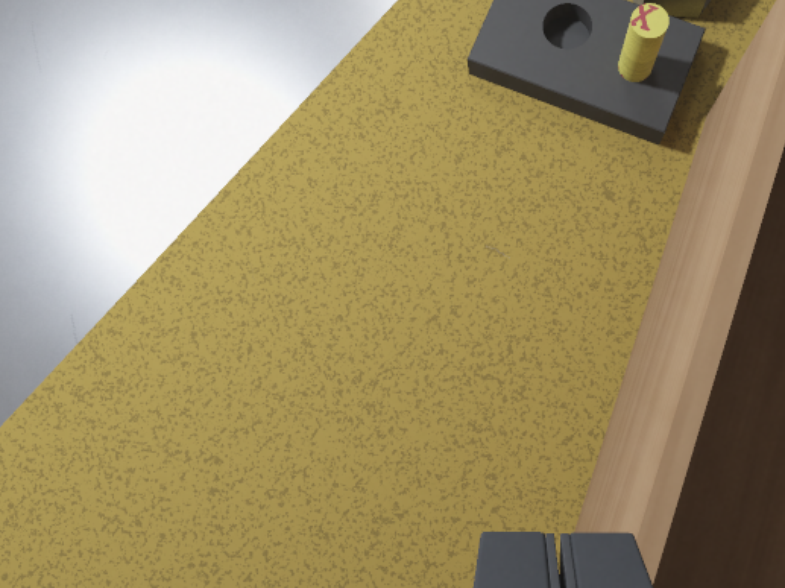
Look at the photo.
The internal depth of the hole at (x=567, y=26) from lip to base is 1.2 centimetres.
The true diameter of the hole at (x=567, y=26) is 1.8 centimetres.
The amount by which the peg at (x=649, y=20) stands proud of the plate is 3.9 centimetres.
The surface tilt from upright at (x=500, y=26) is 90 deg.
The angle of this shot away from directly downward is 11 deg.
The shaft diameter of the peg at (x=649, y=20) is 1.2 centimetres.
